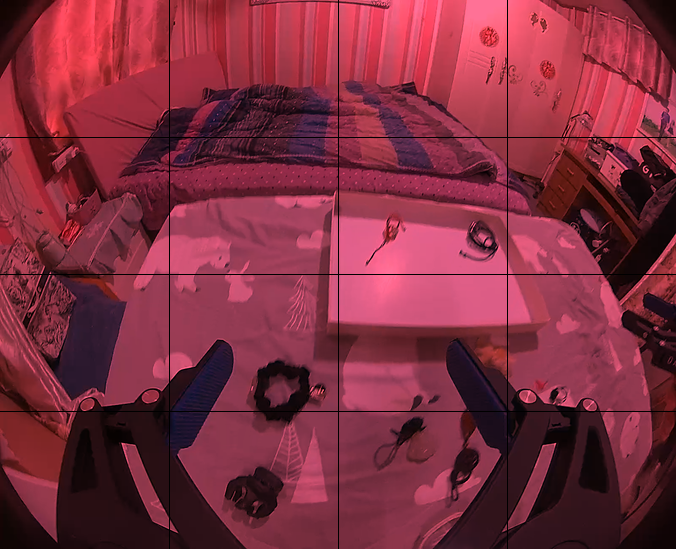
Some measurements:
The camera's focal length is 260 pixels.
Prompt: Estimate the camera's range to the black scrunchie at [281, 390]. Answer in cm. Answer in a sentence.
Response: The z-distance from the camera to the black scrunchie at [281, 390] is 25.3 cm.

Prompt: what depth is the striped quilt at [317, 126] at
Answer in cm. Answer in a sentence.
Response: Relative to the camera, the striped quilt at [317, 126] sits at a depth of 125.3 cm.

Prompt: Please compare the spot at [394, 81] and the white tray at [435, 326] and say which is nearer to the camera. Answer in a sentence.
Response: Between the spot at [394, 81] and the white tray at [435, 326], the lens is nearest to the white tray at [435, 326].

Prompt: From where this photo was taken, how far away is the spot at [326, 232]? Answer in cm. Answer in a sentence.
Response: In this image, the depth of the spot at [326, 232] is roughly 40.7 cm.

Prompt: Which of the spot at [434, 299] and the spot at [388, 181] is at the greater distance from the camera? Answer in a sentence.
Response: Between the spot at [434, 299] and the spot at [388, 181], the one lying at greater depth is the spot at [388, 181].

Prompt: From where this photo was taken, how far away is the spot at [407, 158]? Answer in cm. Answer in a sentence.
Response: Along the camera's viewing axis, the spot at [407, 158] is 107.6 cm out.

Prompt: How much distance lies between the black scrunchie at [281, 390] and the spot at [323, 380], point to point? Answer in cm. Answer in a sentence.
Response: Between the black scrunchie at [281, 390] and the spot at [323, 380], the distance is 4.7 cm.

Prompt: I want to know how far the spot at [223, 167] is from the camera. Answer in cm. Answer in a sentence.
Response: The distance between the lens and the spot at [223, 167] is 103.3 cm.

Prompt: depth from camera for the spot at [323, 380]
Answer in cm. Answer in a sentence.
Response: The estimated depth of the spot at [323, 380] from the camera is 26.6 cm.

